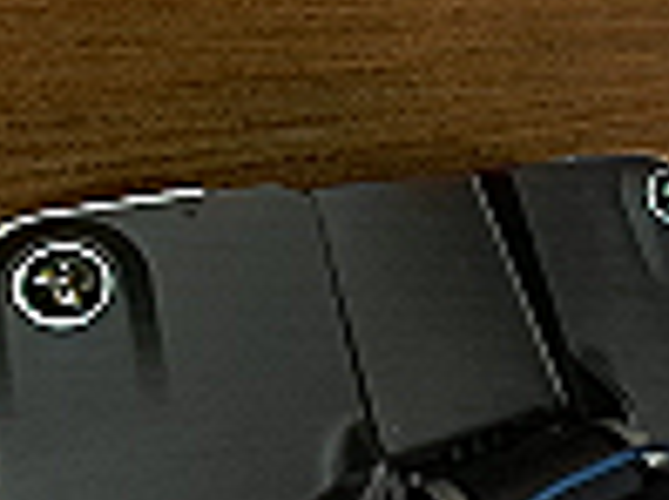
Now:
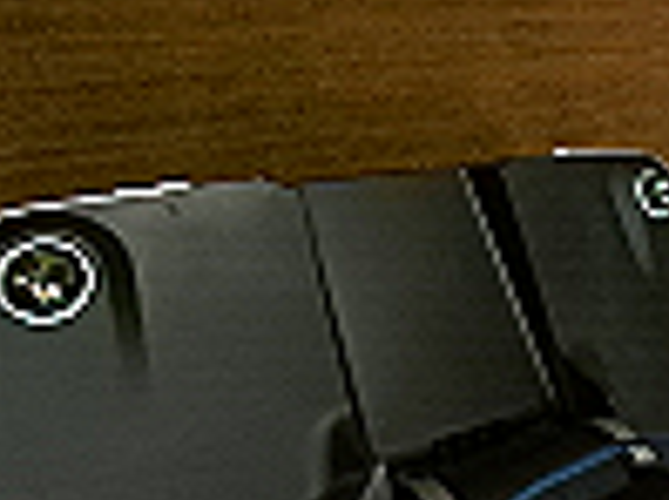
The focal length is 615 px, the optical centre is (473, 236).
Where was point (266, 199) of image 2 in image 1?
[281, 205]
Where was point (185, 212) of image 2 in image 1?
[201, 219]
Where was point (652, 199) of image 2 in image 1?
[660, 198]
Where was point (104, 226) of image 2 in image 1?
[122, 232]
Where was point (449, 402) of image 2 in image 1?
[461, 407]
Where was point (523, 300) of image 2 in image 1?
[537, 308]
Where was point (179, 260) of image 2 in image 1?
[194, 266]
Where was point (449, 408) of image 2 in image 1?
[461, 414]
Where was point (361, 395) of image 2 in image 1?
[374, 401]
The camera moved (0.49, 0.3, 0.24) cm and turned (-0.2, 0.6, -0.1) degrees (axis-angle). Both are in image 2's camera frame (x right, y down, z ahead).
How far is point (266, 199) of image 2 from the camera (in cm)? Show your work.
Same point in image 1: (281, 205)
Lens distortion: small
With the camera's turn undone = (281, 205) rotated by (0.2, -0.6, 0.1) degrees = (274, 202)
Parallax in x = 274 - 266 = 8 px, too small to triangulate
Estimated depth ~ 48.7 cm
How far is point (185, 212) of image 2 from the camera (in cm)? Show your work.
Same point in image 1: (201, 219)
Lens distortion: small
With the camera's turn undone = (201, 219) rotated by (0.2, -0.6, 0.1) degrees = (193, 216)
Parallax in x = 193 - 185 = 8 px, too small to triangulate
Estimated depth ~ 45.7 cm
